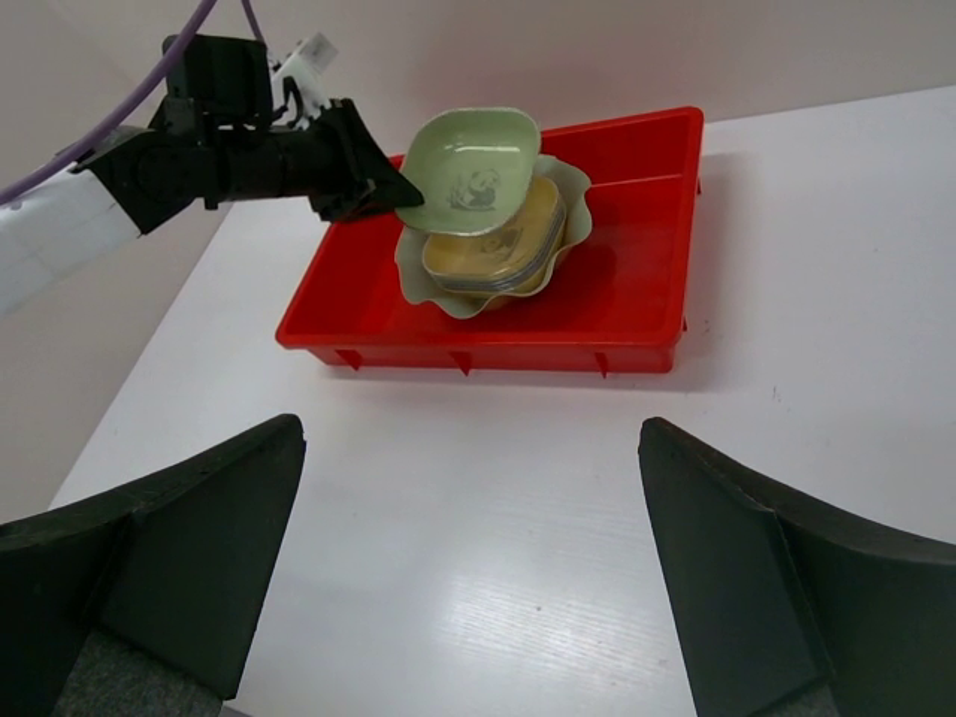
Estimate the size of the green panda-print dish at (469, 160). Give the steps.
True size ≈ 13.3 cm
Opposite edges: (404, 161), (530, 179)
Size in pixels = sqrt((530 - 404)^2 + (179 - 161)^2) = 127 px
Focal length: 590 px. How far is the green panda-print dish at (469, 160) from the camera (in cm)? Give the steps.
Depth = focal length * true size / size in pixels = 590 * 13.3 / 127 = 61.8 cm
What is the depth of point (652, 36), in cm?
61.1
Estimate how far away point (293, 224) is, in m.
0.91
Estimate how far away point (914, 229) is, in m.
0.51
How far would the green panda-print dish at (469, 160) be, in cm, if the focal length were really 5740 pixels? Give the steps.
Depth = focal length * true size / size in pixels = 5740 * 13.3 / 127 = 601.1 cm
